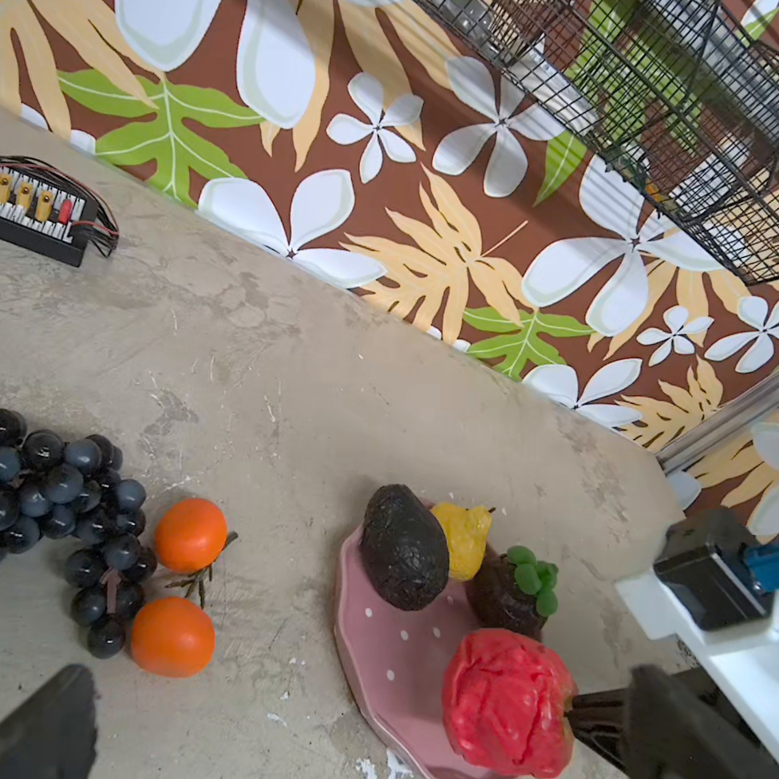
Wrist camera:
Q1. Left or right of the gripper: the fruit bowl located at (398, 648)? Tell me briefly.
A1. Confirmed: right.

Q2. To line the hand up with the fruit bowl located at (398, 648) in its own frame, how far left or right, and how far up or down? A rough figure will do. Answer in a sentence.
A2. Move the gripper 0.03 m right and 0.23 m down.

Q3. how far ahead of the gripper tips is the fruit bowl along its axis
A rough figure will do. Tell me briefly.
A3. Roughly 0.20 m.

